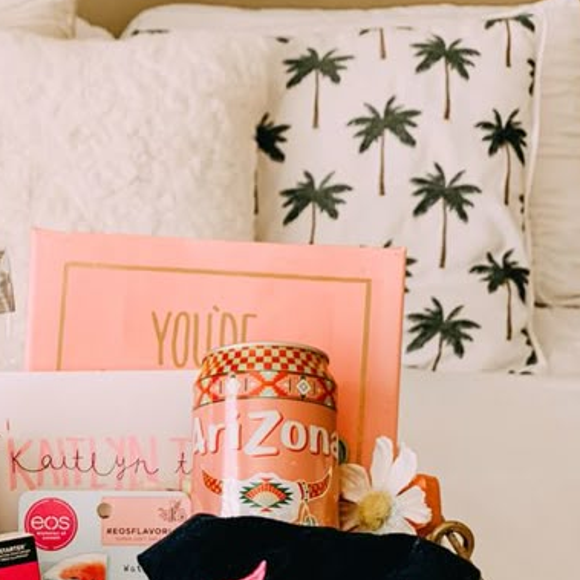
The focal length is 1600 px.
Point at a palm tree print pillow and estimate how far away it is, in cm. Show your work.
Position in the image: (417, 172)
Endpoints: (349, 28), (508, 368)
Apparent size = sqrt((508 - 349)**2 + (368 - 28)**2) = 375 px
True size ~ 37.0 cm
Depth = focal length * true size / apparent size = 1600 * 37.0 / 375 = 157.9 cm
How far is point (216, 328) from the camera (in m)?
0.902
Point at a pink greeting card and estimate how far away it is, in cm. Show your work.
Position in the image: (221, 311)
Endpoints: (31, 286), (401, 335)
Apparent size = sqrt((401 - 31)**2 + (335 - 286)**2) = 373 px
True size ~ 21.0 cm
Depth = focal length * true size / apparent size = 1600 * 21.0 / 373 = 90.1 cm
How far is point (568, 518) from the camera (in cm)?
123.7
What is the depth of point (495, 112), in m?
1.566
